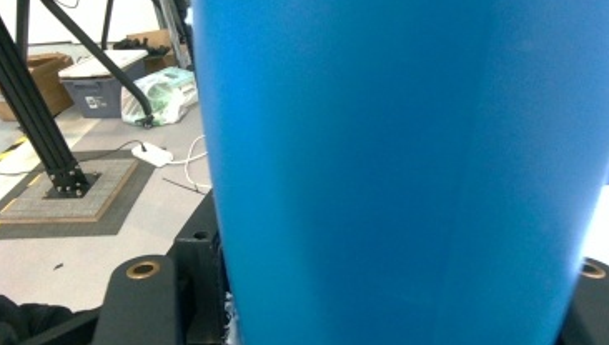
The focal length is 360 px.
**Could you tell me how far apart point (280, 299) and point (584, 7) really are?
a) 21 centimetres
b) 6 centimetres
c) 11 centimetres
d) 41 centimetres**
b)

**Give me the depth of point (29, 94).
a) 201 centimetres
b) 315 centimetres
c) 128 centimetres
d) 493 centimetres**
c)

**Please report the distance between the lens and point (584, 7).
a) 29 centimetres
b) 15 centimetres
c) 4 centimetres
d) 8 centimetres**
c)

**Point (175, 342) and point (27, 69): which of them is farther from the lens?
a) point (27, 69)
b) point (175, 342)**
a)

